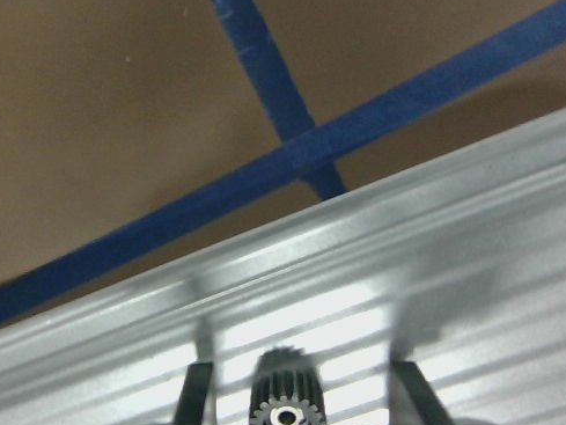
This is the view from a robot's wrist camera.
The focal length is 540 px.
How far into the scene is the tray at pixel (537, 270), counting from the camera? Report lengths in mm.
Approx. 148 mm.
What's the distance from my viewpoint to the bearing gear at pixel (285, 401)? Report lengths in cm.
Approx. 14.8 cm.
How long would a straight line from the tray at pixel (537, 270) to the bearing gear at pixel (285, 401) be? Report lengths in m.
Approx. 0.077 m.
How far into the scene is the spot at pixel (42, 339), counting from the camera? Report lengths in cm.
Approx. 15.5 cm.
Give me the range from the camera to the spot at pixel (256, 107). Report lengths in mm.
Approx. 140 mm.
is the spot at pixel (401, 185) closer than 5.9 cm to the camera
No.
